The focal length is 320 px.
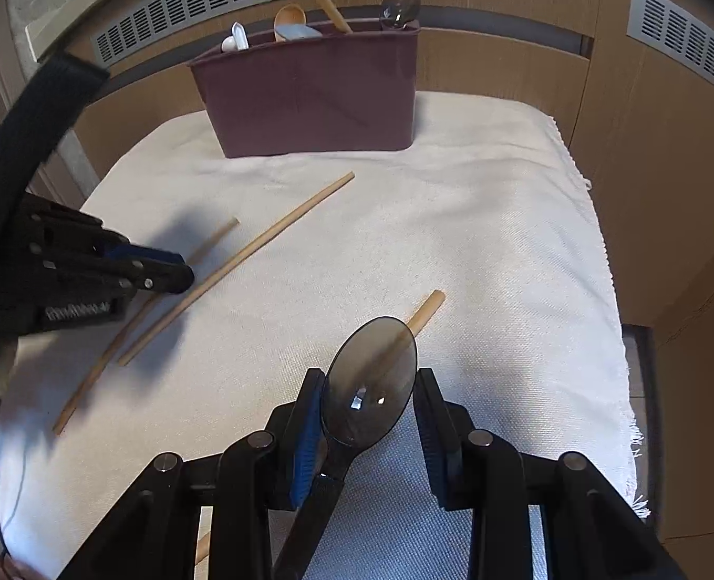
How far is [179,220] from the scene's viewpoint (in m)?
0.232

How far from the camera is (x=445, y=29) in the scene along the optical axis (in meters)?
0.263

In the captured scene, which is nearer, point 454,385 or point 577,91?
point 454,385

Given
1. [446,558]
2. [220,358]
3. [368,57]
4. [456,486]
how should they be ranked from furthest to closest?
1. [368,57]
2. [220,358]
3. [446,558]
4. [456,486]

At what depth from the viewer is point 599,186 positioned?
34.8cm

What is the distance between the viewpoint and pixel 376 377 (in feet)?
0.397

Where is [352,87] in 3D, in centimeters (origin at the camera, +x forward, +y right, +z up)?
(20.9, -0.4, 15.2)

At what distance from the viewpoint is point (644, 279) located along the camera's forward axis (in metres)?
0.448

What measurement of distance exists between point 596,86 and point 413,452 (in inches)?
16.55

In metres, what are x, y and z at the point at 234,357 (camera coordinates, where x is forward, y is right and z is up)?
(0.157, -0.063, -0.035)

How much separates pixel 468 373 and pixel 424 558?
0.084 m

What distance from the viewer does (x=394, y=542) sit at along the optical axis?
9.8 cm

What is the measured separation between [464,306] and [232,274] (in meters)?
0.136

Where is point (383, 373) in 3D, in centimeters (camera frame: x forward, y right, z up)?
(12.2, 1.0, -3.2)

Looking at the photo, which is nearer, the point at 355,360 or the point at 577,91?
the point at 355,360

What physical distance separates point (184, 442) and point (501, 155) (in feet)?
0.946

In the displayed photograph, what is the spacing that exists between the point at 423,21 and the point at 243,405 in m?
0.397

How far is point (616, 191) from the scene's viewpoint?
343mm

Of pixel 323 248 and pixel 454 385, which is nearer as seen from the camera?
pixel 454 385

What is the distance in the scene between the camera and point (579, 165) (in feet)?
1.110

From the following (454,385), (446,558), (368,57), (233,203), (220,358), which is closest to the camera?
(446,558)

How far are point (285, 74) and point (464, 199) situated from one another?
0.539ft

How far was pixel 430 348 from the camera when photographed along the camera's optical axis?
147 millimetres
